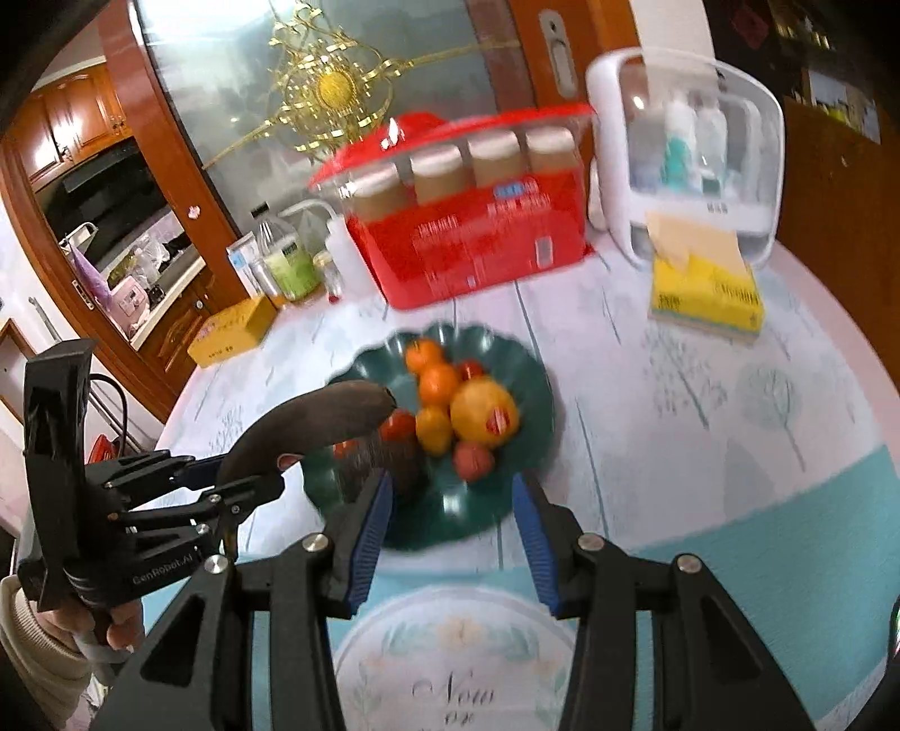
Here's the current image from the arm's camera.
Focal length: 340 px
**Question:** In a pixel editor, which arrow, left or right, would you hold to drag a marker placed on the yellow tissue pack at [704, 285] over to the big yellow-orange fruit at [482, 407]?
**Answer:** left

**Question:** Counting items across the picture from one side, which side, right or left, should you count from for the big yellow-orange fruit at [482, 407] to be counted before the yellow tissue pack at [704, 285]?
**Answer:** left

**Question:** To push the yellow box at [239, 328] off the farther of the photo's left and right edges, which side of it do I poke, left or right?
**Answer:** left

